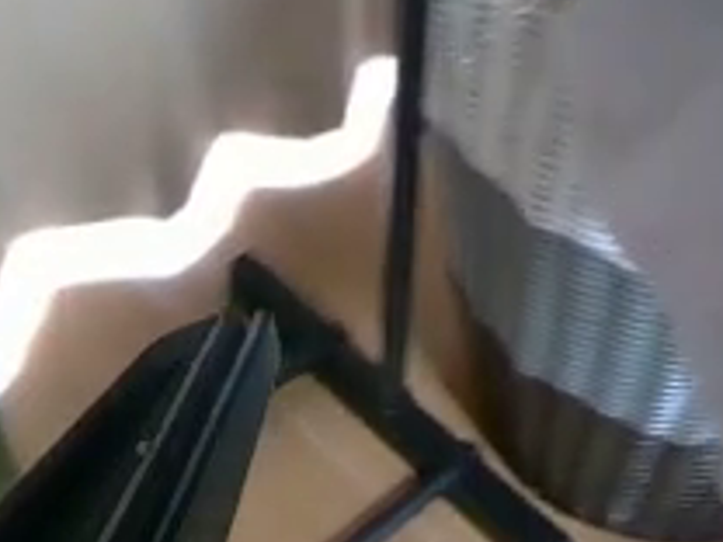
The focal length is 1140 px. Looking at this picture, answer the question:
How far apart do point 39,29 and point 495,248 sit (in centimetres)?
35.5

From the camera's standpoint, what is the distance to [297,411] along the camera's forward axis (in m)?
0.925

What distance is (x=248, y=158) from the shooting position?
41.72 inches

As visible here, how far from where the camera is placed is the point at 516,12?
59.8 centimetres

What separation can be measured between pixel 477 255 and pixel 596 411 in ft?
0.446

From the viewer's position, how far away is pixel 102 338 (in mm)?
963

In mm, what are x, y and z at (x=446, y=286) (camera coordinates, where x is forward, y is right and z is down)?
(833, 64, 11)

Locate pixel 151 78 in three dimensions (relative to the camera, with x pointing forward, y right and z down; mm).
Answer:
(941, -153, -146)

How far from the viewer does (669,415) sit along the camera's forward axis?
0.739 meters

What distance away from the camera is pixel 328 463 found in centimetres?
89.7

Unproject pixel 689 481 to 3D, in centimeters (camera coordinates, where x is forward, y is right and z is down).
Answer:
(79.0, 23.8, 15.1)

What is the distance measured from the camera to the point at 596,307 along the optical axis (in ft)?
2.255

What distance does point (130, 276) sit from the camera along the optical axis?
3.299 feet

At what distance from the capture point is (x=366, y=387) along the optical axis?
3.006 feet
